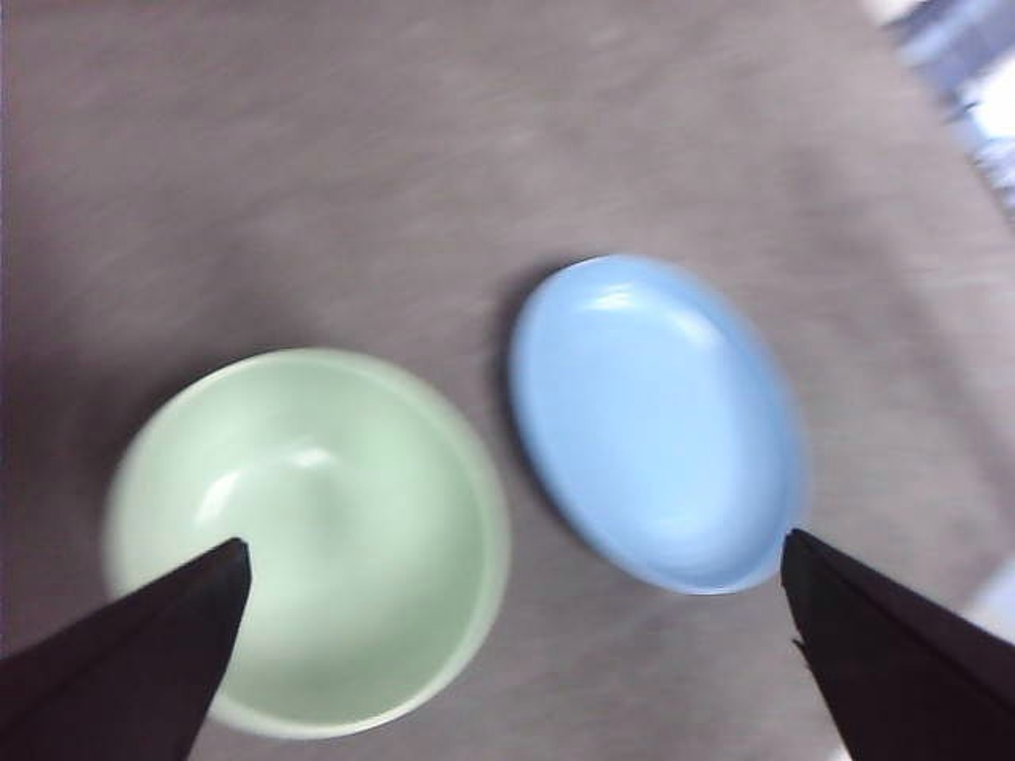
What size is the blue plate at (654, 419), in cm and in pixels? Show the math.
Physical size ≈ 20.2 cm
Opposite edges: (578, 262), (735, 590)
Size in pixels = sqrt((735 - 578)^2 + (590 - 262)^2) = 364 px
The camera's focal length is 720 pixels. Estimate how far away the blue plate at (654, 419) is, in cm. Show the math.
Depth = focal length * physical size / size in pixels = 720 * 20.2 / 364 = 40.0 cm
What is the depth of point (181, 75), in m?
0.36
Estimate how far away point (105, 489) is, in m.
0.28
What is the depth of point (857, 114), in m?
0.75
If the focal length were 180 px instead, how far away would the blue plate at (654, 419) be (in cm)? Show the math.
Depth = focal length * physical size / size in pixels = 180 * 20.2 / 364 = 10.0 cm
